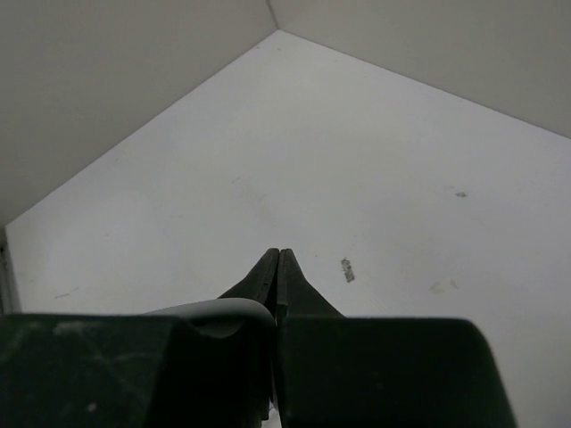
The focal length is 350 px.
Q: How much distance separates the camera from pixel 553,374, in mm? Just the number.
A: 300
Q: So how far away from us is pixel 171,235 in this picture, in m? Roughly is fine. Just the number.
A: 0.52
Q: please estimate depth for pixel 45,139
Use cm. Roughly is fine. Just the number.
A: 63
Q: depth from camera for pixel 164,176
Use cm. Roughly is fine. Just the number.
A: 60
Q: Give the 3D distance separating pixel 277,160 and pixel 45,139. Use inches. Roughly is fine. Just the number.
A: 17
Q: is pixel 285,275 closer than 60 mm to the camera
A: no
